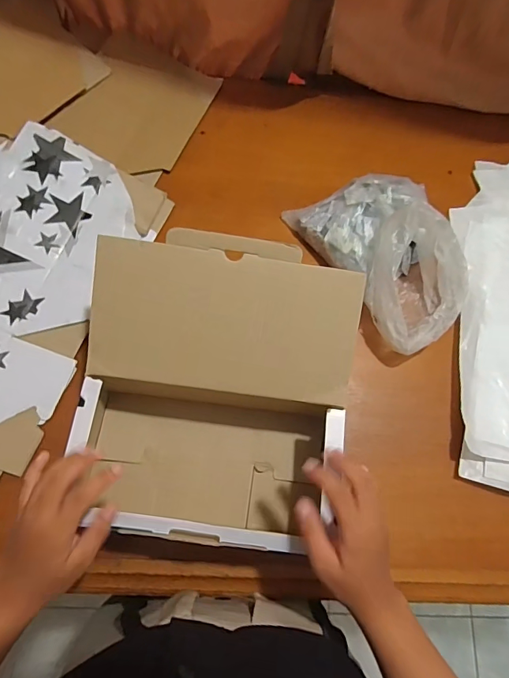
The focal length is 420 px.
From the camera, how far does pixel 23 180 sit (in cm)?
56.0

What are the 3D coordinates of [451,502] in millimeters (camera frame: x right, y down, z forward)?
(244, 203, 519)

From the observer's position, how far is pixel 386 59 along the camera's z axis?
2.200 ft

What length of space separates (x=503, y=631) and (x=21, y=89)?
5.506 ft

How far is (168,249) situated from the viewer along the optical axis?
433 millimetres

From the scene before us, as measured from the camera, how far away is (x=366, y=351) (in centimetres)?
58.4

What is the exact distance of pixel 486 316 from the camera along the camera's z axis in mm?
592

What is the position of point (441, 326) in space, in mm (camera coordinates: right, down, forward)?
(247, -17, 554)

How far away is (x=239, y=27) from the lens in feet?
2.094

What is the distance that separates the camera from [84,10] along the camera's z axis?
67.6 cm

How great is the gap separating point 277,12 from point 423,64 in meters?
0.252

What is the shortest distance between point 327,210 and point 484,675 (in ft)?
4.311

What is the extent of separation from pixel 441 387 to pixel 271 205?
368 mm

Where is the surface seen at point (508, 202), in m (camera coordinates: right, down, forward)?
(0.393, -0.212, 0.649)

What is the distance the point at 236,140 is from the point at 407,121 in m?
0.306

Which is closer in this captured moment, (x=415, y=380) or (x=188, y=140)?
(x=415, y=380)

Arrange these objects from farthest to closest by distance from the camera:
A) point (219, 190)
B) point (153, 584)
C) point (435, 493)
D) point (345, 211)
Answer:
1. point (219, 190)
2. point (345, 211)
3. point (435, 493)
4. point (153, 584)

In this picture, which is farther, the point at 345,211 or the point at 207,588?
the point at 345,211

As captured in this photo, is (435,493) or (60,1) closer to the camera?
(435,493)

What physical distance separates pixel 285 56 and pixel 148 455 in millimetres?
634

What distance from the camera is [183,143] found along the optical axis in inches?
26.17

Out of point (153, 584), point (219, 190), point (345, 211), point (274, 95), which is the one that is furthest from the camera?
point (274, 95)

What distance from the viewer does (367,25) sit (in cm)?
61.8
